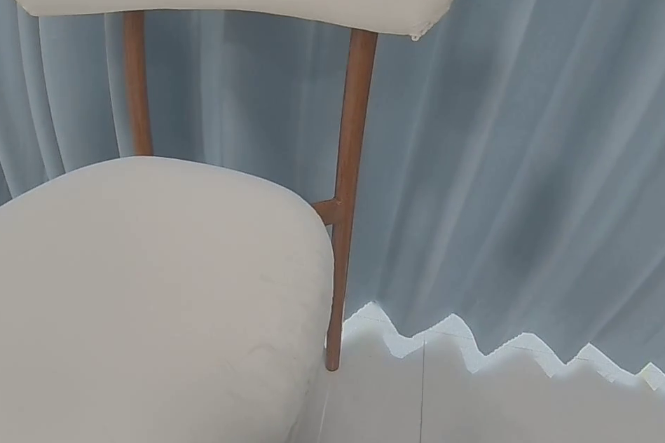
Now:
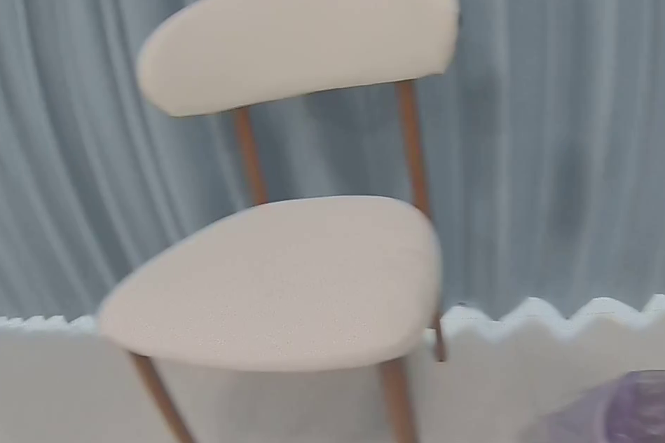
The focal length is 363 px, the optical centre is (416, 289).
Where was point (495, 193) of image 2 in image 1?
[446, 202]
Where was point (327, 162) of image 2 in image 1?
[241, 105]
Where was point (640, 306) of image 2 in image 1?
[566, 357]
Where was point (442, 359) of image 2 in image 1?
[333, 367]
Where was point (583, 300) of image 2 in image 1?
[509, 336]
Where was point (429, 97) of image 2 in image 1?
[394, 61]
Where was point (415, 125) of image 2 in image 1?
[360, 98]
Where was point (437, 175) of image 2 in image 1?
[380, 157]
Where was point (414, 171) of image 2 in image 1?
[343, 159]
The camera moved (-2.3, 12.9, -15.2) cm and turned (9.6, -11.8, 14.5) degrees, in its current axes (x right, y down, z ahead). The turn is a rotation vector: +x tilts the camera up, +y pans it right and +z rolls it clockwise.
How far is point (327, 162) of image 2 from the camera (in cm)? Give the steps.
In image 1: (241, 105)
Lens distortion: too large to triangulate
Depth ~ 71.2 cm
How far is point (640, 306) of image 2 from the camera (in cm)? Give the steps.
In image 1: (566, 357)
Lens distortion: too large to triangulate
Depth ~ 87.3 cm
